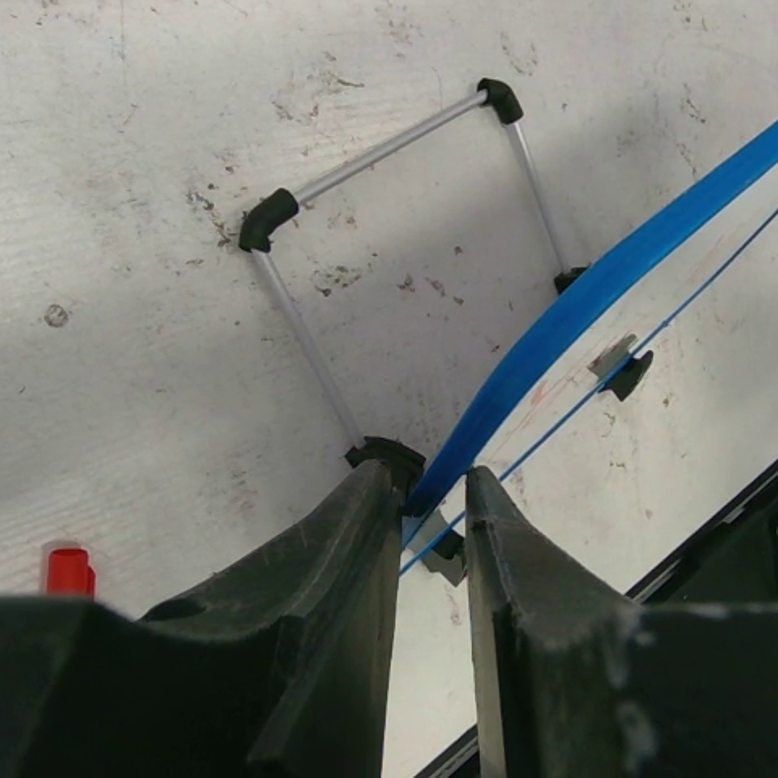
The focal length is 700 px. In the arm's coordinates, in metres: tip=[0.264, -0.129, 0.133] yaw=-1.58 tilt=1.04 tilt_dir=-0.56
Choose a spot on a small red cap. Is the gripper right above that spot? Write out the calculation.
Small red cap: at (70, 579)
Spot straight below the gripper: (199, 429)
Error right in the picture ≈ -0.044 m
Error up in the picture ≈ -0.043 m
Picture right, in the arm's axes = (cos(yaw), sin(yaw)) = (cos(-1.58), sin(-1.58)) = (-0.009, -1.000)
Picture up, in the arm's axes = (-sin(yaw), cos(yaw)) = (1.000, -0.009)
Move = error right × picture right + error up × picture up = -0.044 × (-0.009, -1.000) + (-0.043) × (1.000, -0.009) = (-0.043, 0.044) m
New position = tip + move = (0.264, -0.129) + (-0.043, 0.044) = (0.221, -0.085) m
Distance to move = √((-0.043)² + 0.044²) = 0.062 m
Lined up (within 0.02 m)? 0.062 ≥ 0.02, so no
